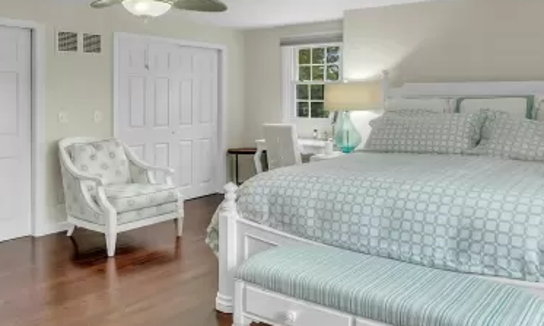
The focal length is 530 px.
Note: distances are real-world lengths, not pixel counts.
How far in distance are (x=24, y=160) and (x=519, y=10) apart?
436 cm

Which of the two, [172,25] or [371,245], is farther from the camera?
[172,25]

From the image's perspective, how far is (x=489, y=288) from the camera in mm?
2072

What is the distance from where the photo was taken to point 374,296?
6.77 ft

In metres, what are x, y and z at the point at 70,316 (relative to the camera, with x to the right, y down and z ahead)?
(-1.12, 0.84, 3.03)

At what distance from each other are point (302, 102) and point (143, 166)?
211 centimetres

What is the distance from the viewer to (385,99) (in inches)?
188

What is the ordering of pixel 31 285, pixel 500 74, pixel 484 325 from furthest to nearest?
1. pixel 500 74
2. pixel 31 285
3. pixel 484 325

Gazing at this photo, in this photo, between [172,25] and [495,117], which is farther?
[172,25]

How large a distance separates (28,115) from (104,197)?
111 cm

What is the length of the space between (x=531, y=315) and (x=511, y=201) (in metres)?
0.49

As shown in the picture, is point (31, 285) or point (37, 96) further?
point (37, 96)

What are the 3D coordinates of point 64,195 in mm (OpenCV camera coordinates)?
(-1861, 279, 4785)

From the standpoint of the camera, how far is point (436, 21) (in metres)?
4.56

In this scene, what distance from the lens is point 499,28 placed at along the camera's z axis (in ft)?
14.0

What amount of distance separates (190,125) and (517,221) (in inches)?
173

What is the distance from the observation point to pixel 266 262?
2421 millimetres

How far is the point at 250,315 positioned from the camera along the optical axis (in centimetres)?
247

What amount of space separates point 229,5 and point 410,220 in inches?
118

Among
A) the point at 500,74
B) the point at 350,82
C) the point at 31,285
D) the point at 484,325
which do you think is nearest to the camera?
the point at 484,325

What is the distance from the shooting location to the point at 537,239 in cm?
208

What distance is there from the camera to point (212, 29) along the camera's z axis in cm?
599

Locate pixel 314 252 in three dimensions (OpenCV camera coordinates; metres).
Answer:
(0.20, 0.41, 2.50)
